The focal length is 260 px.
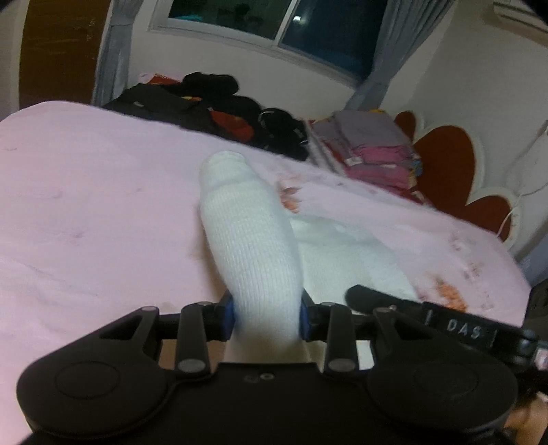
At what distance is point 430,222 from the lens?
0.60 meters

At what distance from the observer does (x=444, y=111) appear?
4.798 ft

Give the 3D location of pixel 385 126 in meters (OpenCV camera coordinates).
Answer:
(0.827, -0.748, 1.557)

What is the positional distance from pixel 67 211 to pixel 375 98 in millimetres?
2197

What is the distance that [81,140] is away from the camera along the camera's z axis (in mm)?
315

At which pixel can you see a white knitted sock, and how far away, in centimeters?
(247,225), 15.9 centimeters

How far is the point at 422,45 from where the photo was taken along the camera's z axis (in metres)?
1.45

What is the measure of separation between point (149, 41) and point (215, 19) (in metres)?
0.49

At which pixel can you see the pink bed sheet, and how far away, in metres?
(85, 205), 0.247 metres

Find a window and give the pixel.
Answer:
[274,20]

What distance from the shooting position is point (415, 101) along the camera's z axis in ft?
5.76

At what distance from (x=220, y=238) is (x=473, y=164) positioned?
1727 millimetres

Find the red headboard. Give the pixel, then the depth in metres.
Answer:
(455,160), 1.313 metres

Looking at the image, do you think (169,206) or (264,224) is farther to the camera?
(169,206)

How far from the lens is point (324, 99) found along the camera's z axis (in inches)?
72.16

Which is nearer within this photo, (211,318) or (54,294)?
(211,318)

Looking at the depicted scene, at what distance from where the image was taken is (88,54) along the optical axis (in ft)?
3.69

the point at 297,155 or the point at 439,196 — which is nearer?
the point at 297,155

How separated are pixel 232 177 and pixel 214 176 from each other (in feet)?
0.05

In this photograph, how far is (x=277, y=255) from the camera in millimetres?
146

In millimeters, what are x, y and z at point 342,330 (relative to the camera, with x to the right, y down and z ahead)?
(26, 35, 83)
